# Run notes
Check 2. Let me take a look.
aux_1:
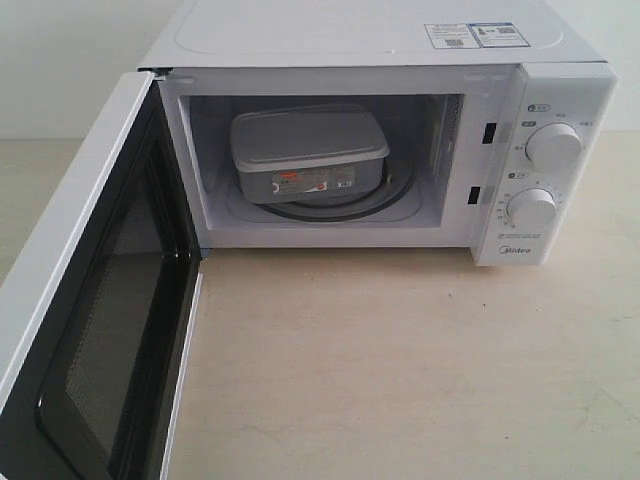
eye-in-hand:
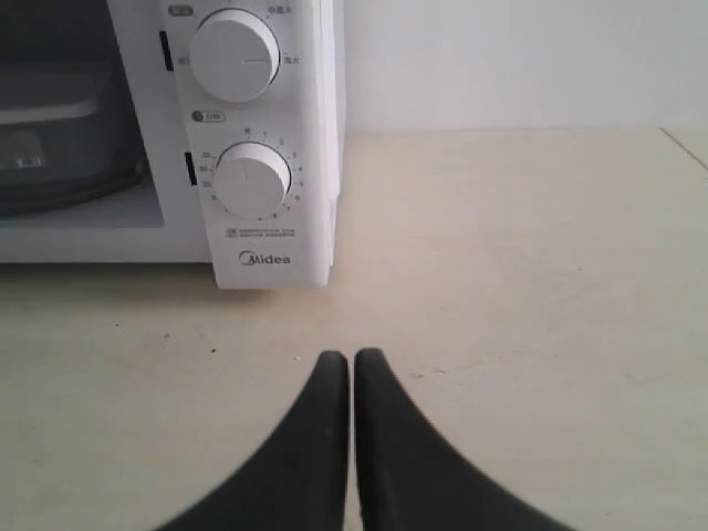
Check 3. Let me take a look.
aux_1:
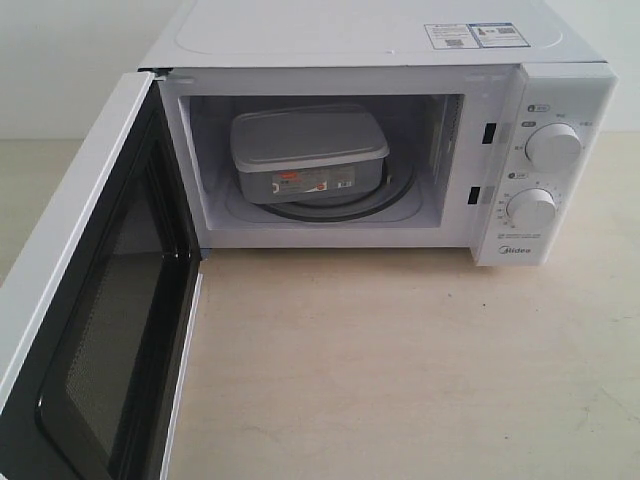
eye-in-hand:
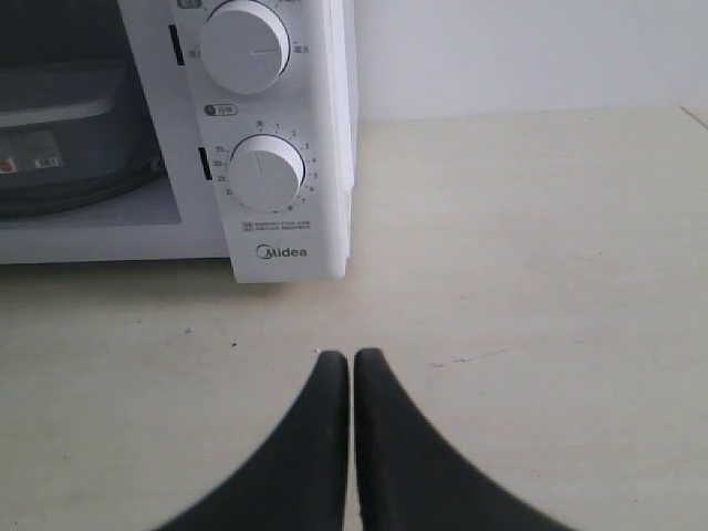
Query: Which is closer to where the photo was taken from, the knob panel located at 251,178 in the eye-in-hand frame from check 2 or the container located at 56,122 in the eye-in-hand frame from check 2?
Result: Comparing the knob panel located at 251,178 in the eye-in-hand frame from check 2 with the container located at 56,122 in the eye-in-hand frame from check 2, the nearer to the camera is the knob panel.
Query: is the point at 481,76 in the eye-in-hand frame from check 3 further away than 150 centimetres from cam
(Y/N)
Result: N
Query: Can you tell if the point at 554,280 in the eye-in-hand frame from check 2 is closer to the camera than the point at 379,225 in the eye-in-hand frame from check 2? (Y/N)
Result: Y
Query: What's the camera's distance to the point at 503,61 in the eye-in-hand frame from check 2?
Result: Judging by eye, the point at 503,61 in the eye-in-hand frame from check 2 is 61.0 centimetres from the camera.
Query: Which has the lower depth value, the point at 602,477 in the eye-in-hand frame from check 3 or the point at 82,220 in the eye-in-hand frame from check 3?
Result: Comparing how far the point at 602,477 in the eye-in-hand frame from check 3 and the point at 82,220 in the eye-in-hand frame from check 3 are from the camera, the nearer is the point at 602,477 in the eye-in-hand frame from check 3.
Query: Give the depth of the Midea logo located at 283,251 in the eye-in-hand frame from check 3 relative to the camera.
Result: The scene depth at the Midea logo located at 283,251 in the eye-in-hand frame from check 3 is 37.5 centimetres.
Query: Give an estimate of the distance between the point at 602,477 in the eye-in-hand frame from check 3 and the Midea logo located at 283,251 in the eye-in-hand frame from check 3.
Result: The distance of the point at 602,477 in the eye-in-hand frame from check 3 from the Midea logo located at 283,251 in the eye-in-hand frame from check 3 is about 22.8 centimetres.
